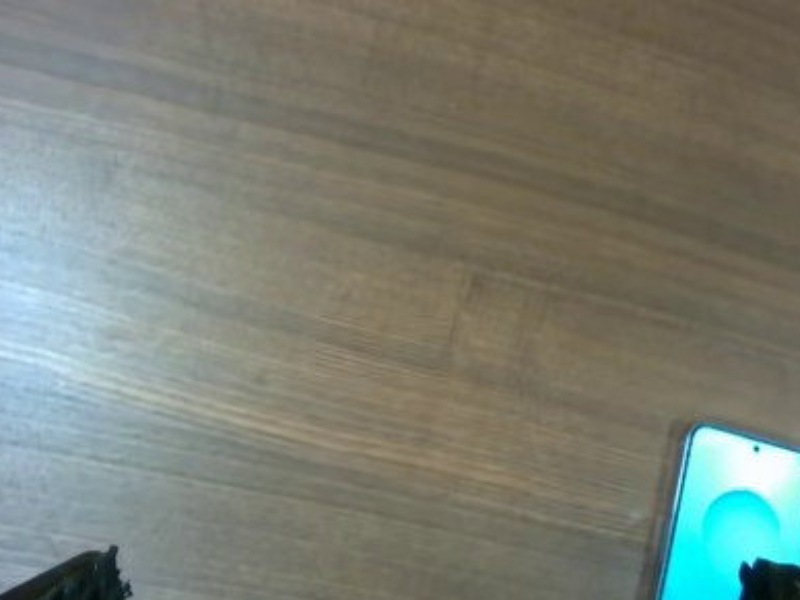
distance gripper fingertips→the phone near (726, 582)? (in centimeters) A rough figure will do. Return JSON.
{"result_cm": 26}

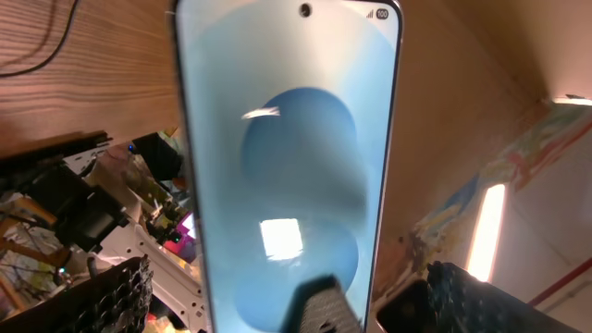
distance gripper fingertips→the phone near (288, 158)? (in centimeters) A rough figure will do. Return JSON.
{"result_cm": 4}

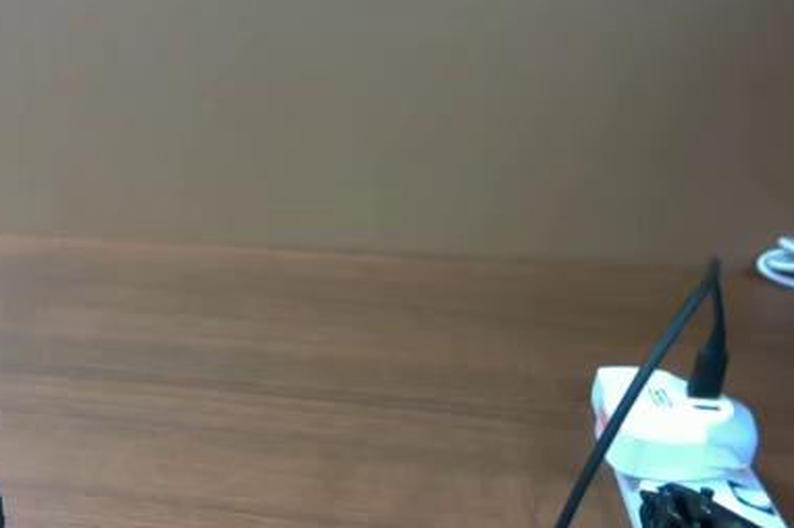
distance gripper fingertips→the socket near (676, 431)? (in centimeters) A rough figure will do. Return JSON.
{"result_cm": 29}

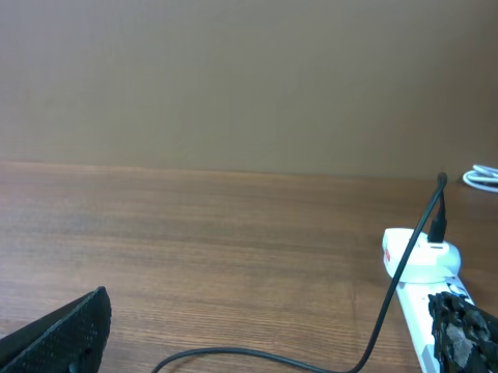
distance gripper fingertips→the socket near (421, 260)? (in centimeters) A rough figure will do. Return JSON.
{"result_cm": 28}

